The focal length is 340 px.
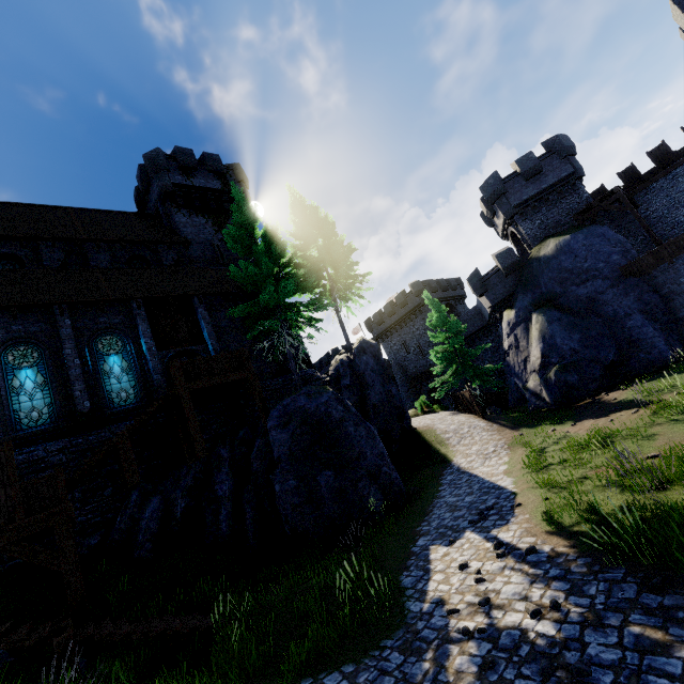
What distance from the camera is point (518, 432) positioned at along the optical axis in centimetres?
1750

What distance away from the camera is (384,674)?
549 cm

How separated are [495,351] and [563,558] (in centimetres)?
3602

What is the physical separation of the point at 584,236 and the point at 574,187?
6.15 metres

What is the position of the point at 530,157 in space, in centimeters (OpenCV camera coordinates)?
(1456, -1423, 2639)

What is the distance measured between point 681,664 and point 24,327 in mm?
20603

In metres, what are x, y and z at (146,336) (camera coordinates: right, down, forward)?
(-9.45, -0.28, 16.58)

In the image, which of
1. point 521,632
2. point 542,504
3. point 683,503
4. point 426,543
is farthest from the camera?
point 426,543

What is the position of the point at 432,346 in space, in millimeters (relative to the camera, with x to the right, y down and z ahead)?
(11693, 623, 44281)

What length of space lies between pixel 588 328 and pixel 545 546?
17.7 metres

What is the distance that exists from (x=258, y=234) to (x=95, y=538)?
15.7 m

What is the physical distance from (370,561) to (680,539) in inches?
288

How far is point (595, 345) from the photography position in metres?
19.7

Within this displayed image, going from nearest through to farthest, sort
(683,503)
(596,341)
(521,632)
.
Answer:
(521,632) < (683,503) < (596,341)

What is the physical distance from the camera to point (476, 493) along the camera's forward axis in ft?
40.2

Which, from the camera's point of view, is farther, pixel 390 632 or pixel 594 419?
pixel 594 419

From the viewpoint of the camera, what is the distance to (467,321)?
41438 millimetres

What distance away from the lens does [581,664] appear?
4.20m

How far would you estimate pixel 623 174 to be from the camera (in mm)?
25703

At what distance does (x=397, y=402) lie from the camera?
70.7 feet

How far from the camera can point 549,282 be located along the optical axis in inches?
930

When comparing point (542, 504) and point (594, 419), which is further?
point (594, 419)
